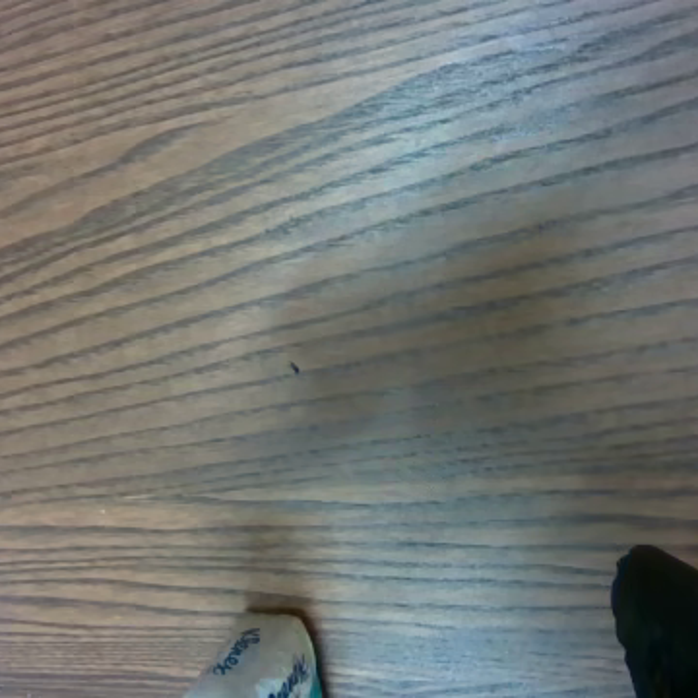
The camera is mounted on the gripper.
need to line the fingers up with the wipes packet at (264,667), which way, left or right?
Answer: left
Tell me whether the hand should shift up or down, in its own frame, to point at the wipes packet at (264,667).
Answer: down
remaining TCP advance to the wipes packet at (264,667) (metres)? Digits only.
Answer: 0.062
